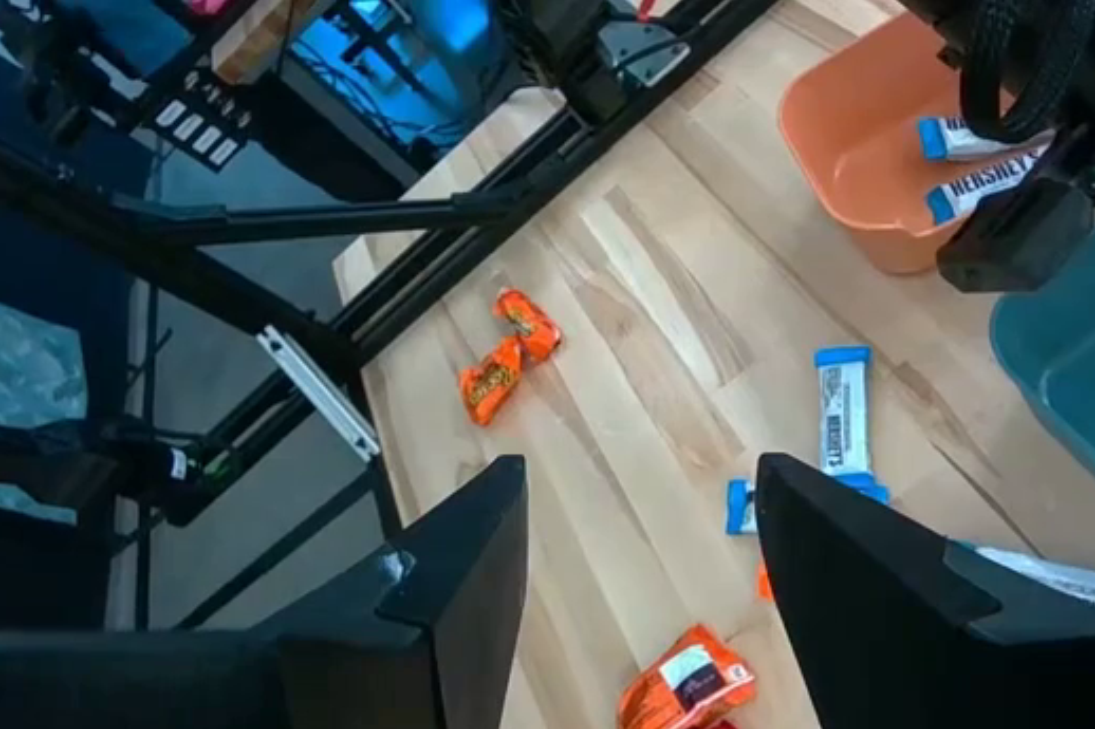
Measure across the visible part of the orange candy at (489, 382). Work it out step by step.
Actual size ~ 6.6 cm
Opposite edges: (465, 406), (521, 351)
Size in pixels = sqrt((521 - 465)**2 + (406 - 351)**2) = 78 px
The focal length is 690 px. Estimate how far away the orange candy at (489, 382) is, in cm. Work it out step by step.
Depth = focal length * actual size / size in pixels = 690 * 6.6 / 78 = 58.4 cm
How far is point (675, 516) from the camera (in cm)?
45.5
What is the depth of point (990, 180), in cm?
42.0
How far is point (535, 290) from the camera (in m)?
0.62
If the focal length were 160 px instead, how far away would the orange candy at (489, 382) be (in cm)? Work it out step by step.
Depth = focal length * actual size / size in pixels = 160 * 6.6 / 78 = 13.5 cm
